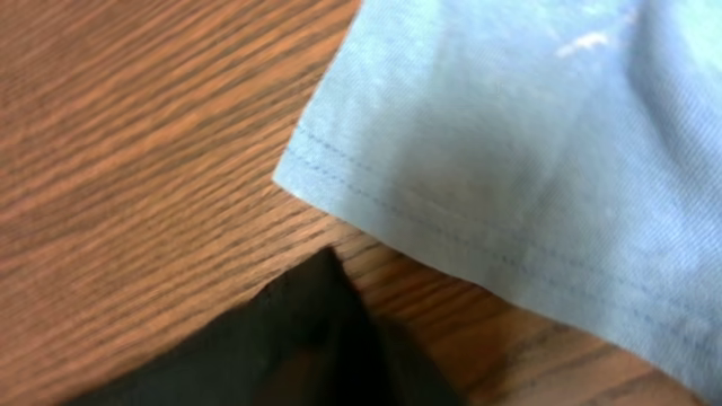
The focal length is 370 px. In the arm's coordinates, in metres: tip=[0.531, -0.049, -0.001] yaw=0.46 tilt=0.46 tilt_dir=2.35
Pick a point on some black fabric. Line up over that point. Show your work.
Black fabric: pixel (249, 350)
Where the gripper would land: (358, 332)
Error right in the image ≈ -0.031 m
Error up in the image ≈ -0.007 m
Image right, in the arm's axes = (cos(yaw), sin(yaw)) = (cos(0.46), sin(0.46)) = (0.896, 0.444)
Image up, in the arm's axes = (-sin(yaw), cos(yaw)) = (-0.444, 0.896)
Move = error right · image right + error up · image up = -0.031 · (0.896, 0.444) + (-0.007) · (-0.444, 0.896) = (-0.025, -0.020) m
Goal = tip + move = (0.531, -0.049) + (-0.025, -0.020) = (0.506, -0.069) m
Distance to move = √((-0.025)² + (-0.020)²) = 0.032 m
Lined up before the move (within 0.02 m)? 0.032 ≥ 0.02, so no
